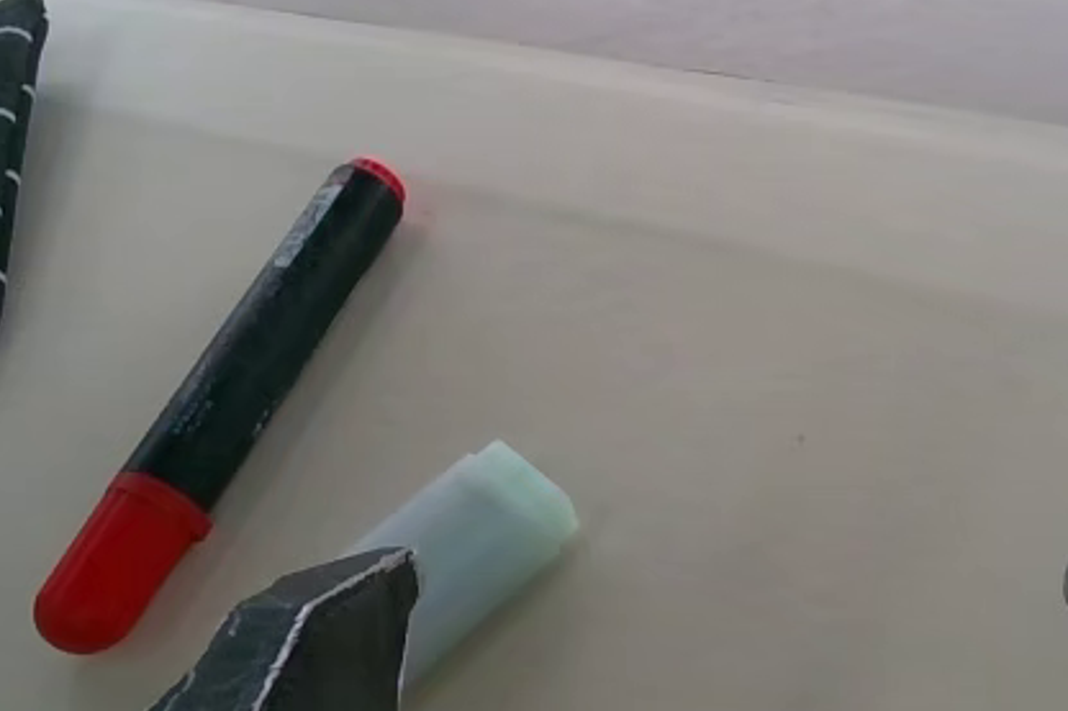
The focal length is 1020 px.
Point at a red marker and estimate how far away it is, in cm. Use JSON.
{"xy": [150, 517], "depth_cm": 18.4}
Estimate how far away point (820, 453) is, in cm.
18.2
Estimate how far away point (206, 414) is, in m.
0.19
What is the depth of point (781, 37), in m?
0.25
